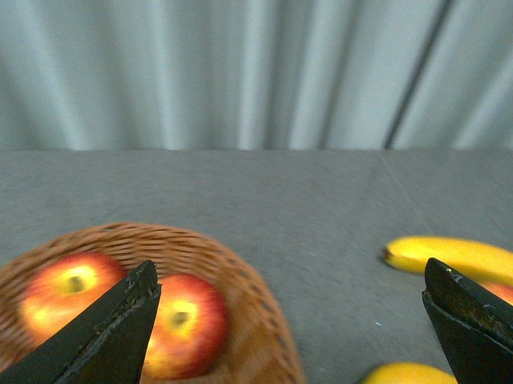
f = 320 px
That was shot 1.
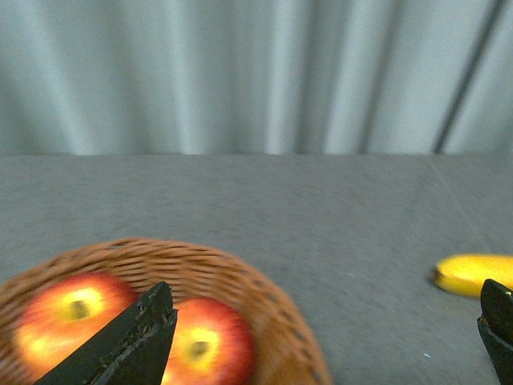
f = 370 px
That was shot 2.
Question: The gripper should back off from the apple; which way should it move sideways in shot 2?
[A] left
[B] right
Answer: [B]

